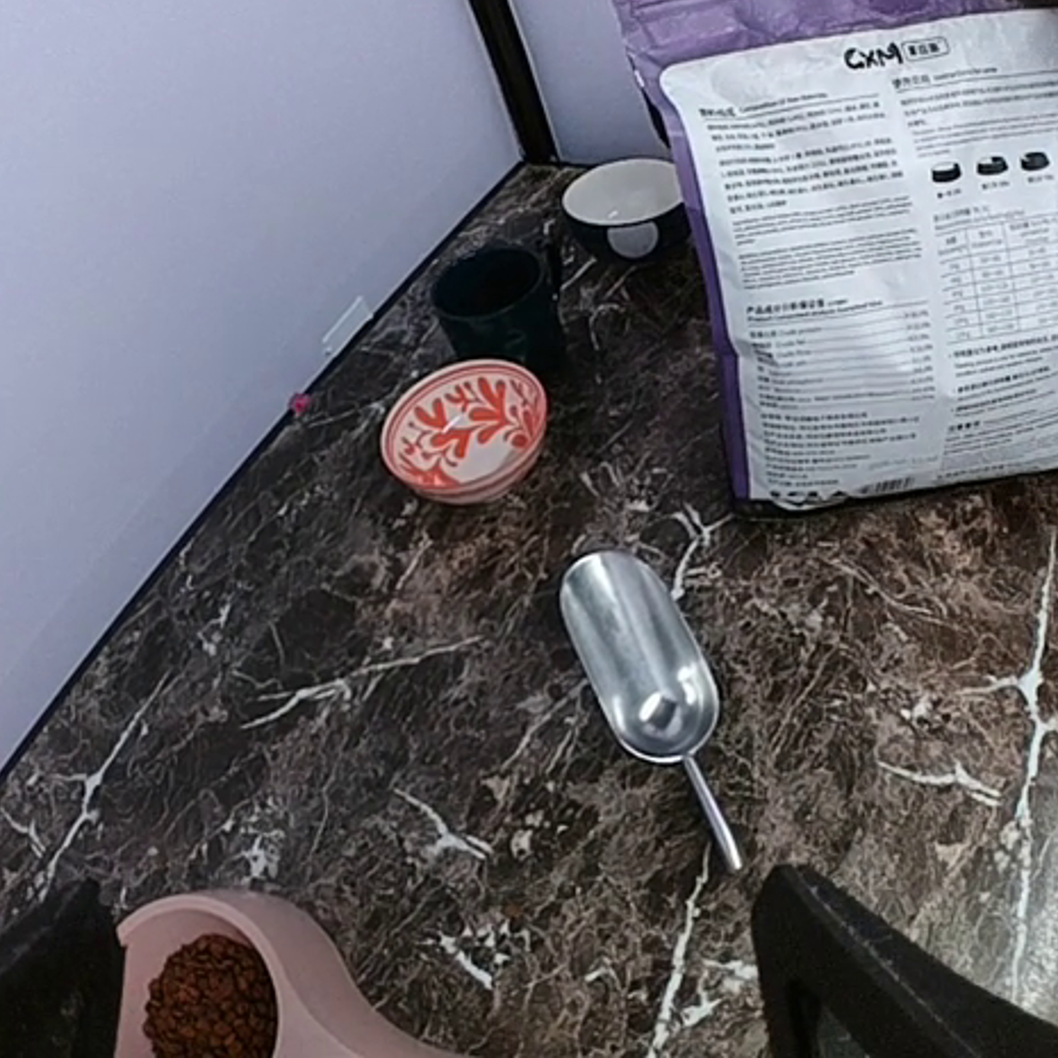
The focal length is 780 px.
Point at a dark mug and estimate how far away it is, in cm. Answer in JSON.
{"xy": [490, 319], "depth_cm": 52.9}
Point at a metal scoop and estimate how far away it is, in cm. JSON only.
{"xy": [647, 665], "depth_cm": 37.5}
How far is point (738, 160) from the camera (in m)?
0.314
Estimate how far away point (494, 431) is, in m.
0.552
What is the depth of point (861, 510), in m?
0.425
